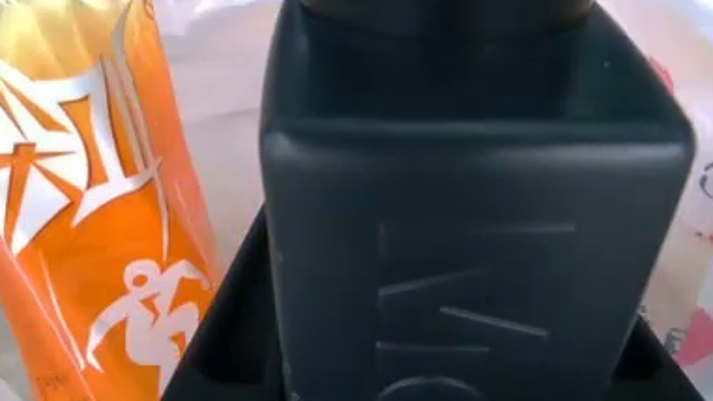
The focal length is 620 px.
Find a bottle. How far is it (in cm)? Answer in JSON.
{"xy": [480, 135], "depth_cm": 4.9}
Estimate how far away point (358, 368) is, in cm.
6.5
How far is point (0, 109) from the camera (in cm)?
11.4
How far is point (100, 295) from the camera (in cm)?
14.3
